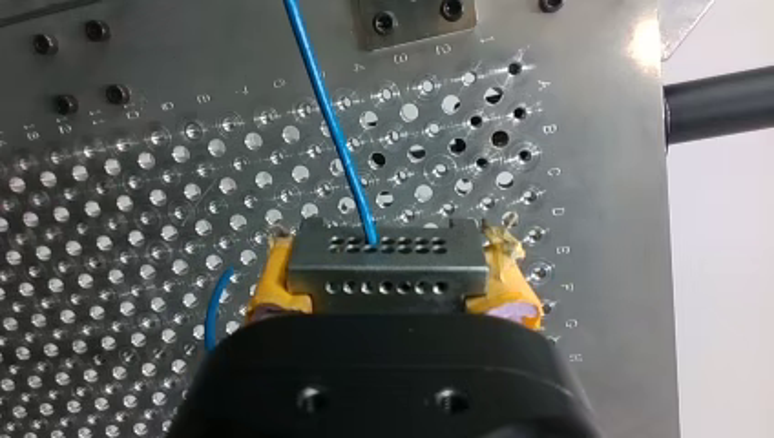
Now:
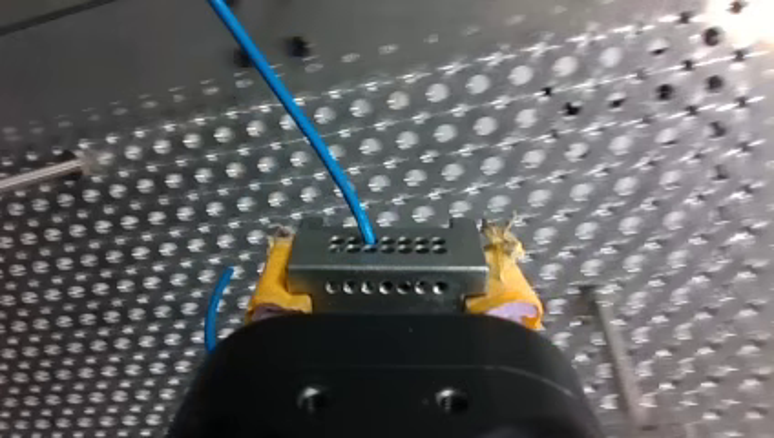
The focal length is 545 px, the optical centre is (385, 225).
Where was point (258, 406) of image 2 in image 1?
on the gripper
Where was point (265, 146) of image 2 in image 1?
[88, 191]
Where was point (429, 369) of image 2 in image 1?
on the gripper
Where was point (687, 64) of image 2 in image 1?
[471, 121]
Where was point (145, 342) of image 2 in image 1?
out of view
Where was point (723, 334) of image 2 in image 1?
hidden
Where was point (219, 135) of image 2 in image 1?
[41, 180]
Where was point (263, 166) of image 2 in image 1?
[87, 211]
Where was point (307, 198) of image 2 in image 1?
[133, 241]
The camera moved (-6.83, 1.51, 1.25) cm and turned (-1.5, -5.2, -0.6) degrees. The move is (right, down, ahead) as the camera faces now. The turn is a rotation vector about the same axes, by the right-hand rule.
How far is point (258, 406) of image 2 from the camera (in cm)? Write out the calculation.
Same point in image 1: it moves with the camera, so can't triangulate
Depth by eye ~ 7.3 cm
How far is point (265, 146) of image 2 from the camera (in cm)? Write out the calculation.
Same point in image 1: (88, 191)
Lens distortion: small
With the camera's turn undone = (88, 191) rotated by (1.5, 5.2, 0.6) degrees = (149, 176)
Shift in x = 149 - 265 = -116 px
Pixels from centre = 149 - 385 = -236 px
Depth = (focal length * move right - pixels from centre * move ahead) / shift = (545 * (-6.83) - (-236) * 1.25) / (-116) = (-3722.35 - (-295)) / (-116) = -3427.35 / (-116) = 29.5 cm
